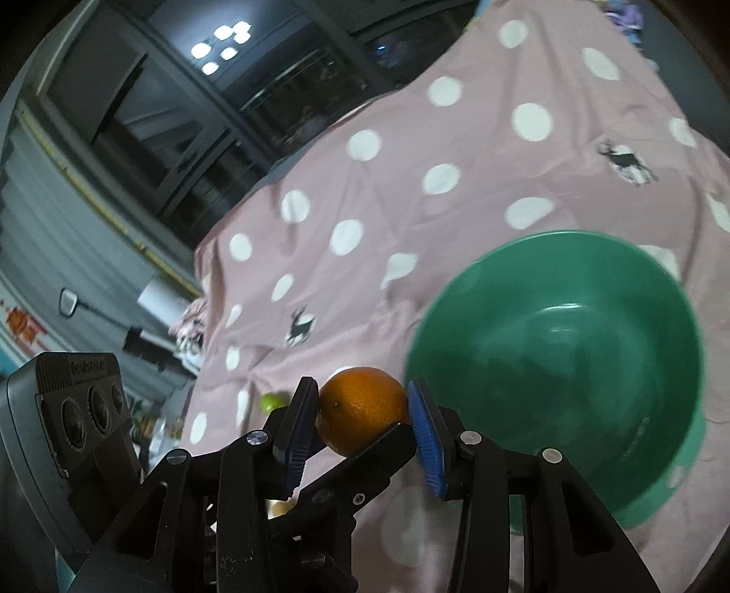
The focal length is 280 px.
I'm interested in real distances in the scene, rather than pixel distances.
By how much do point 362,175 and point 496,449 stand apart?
527 millimetres

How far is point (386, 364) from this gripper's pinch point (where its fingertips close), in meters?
0.184

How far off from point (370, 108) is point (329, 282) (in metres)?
0.377

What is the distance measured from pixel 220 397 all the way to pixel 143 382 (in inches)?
81.84

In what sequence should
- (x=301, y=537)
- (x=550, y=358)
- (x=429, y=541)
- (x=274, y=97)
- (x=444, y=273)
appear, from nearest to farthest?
1. (x=301, y=537)
2. (x=429, y=541)
3. (x=550, y=358)
4. (x=444, y=273)
5. (x=274, y=97)

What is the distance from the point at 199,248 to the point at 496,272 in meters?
0.725

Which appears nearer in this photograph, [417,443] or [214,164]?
[417,443]

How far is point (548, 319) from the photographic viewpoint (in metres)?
0.193

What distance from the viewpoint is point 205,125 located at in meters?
0.875

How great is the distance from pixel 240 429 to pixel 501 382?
34.4 cm

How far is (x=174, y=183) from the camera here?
1041 millimetres

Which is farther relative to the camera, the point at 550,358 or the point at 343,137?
the point at 343,137

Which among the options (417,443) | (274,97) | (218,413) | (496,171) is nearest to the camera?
(417,443)

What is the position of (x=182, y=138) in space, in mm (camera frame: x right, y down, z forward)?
(-832, -803, 905)

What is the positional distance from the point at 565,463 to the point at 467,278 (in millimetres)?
169

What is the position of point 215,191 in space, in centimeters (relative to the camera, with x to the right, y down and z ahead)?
(-73.2, -59.9, 115.7)

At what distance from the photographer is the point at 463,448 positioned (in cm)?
7.2

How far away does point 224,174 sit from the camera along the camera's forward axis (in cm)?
109.8

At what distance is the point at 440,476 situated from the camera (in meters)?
0.068

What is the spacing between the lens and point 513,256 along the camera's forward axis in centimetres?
19.6

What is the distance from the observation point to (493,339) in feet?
0.670

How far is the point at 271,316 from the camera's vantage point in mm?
565

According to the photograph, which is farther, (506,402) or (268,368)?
(268,368)

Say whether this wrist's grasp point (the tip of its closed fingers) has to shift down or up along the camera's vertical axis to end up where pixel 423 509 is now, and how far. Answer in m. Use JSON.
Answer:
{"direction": "down", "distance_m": 0.101}

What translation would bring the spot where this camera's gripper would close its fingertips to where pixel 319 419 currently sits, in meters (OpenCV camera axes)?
(-0.021, 0.010, -0.013)

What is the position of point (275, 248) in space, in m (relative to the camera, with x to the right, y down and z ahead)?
(-0.208, -0.151, 0.628)

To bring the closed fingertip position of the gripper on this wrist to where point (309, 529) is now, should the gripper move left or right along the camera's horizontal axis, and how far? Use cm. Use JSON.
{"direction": "left", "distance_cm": 1.7}
